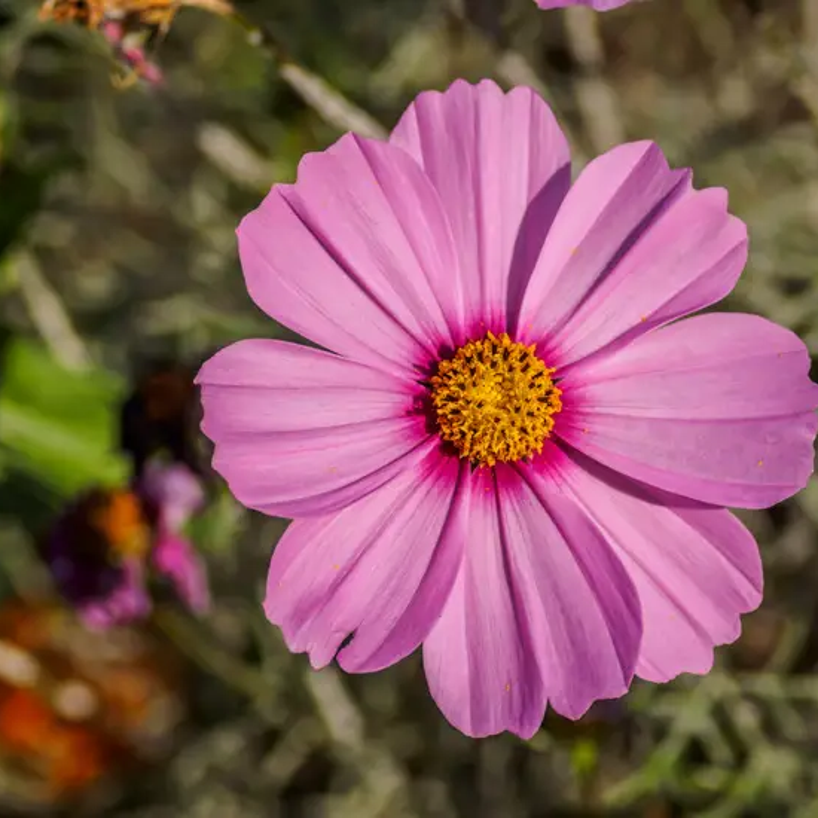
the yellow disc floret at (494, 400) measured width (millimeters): 15
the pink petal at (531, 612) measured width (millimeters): 22
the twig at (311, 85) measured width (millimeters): 3
